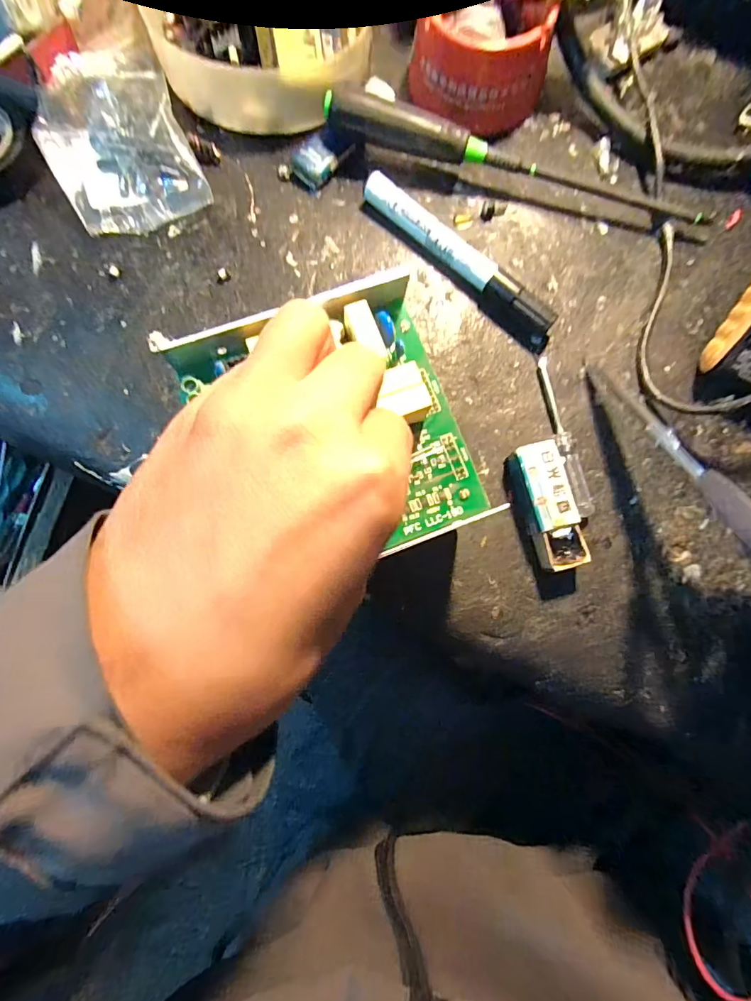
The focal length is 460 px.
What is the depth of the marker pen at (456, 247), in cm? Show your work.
Edges: (366, 182), (550, 329)
True span across the line of sight ≈ 14.1 cm
Span in pixels = √((550 − 366)² + (329 − 182)²) = 236 px
Distance from the camera = focal length × true span ÷ span in pixels = 460 × 14.1 ÷ 236 = 27.5 cm
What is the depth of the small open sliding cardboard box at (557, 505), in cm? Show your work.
Edges: (546, 439), (571, 569)
True span across the line of sight ≈ 7.2 cm
Span in pixels = √((571 − 546)² + (569 − 439)²) = 132 px
Distance from the camera = focal length × true span ÷ span in pixels = 460 × 7.2 ÷ 132 = 25.1 cm
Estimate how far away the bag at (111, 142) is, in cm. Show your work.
Edges: (72, 53), (148, 235)
True span across the line of sight ≈ 11.8 cm
Span in pixels = √((148 − 72)² + (235 − 53)²) = 197 px
Distance from the camera = focal length × true span ÷ span in pixels = 460 × 11.8 ÷ 197 = 27.6 cm
